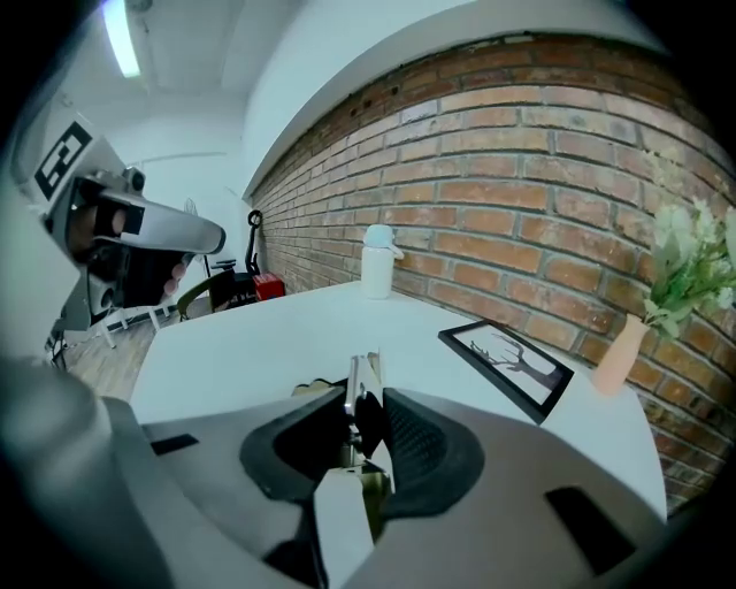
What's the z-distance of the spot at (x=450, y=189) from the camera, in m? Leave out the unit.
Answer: 0.328
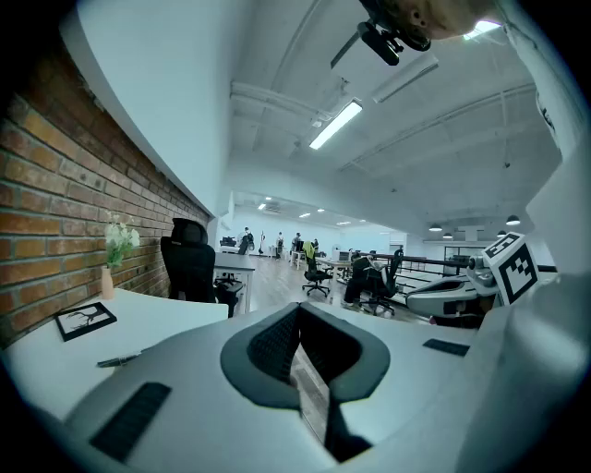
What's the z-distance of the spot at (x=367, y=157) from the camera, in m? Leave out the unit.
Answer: 2.918
